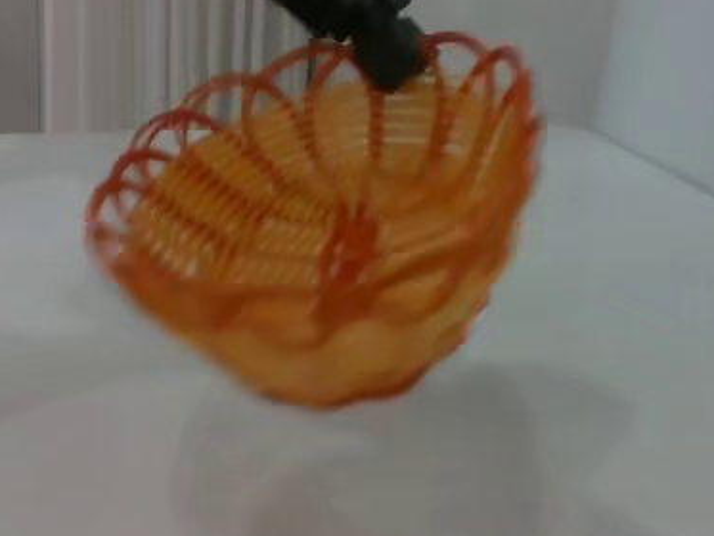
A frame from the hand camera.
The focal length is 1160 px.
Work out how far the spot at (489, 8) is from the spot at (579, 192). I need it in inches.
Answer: 16.5
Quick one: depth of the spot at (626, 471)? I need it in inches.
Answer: 16.6
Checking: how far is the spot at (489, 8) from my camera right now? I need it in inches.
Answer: 43.2
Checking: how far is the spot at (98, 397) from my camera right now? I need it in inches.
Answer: 17.1
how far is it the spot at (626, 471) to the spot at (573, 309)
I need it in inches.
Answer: 5.6
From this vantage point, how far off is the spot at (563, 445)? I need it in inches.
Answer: 17.1
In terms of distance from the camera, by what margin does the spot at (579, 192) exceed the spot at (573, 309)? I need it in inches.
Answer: 6.8
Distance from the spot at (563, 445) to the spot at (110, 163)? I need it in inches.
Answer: 14.5
